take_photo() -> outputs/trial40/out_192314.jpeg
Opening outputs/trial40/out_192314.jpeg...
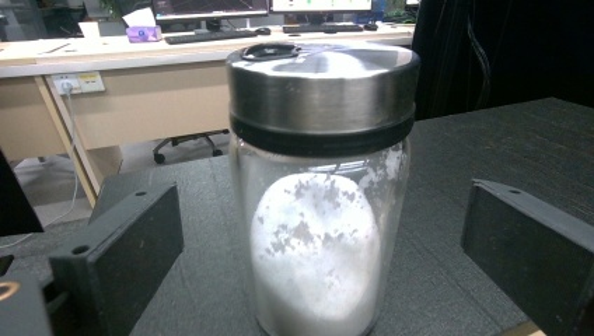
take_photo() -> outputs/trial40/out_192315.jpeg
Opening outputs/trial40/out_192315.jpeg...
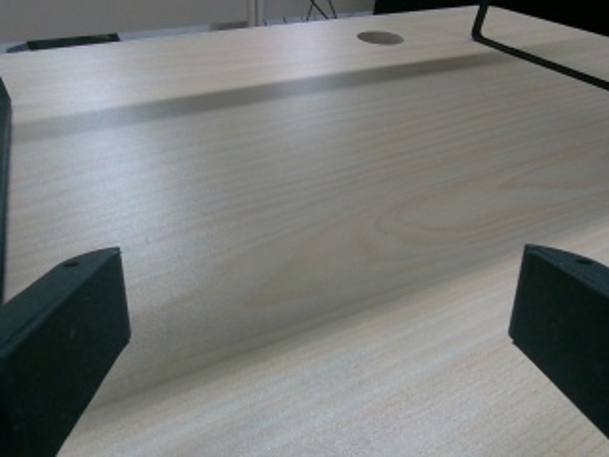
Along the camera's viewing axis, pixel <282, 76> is 29 cm out.
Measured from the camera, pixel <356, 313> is 13 cm away.
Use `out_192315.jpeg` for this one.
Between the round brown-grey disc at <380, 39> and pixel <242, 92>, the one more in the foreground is pixel <242, 92>.
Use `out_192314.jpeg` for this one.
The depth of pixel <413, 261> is 21 cm.
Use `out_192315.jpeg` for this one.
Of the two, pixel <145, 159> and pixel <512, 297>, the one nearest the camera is pixel <512, 297>.
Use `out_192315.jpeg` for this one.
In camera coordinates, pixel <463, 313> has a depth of 13 cm.
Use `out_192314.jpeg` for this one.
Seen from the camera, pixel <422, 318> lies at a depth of 17 cm.
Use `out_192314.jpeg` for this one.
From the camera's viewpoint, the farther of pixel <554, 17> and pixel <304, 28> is pixel <304, 28>.
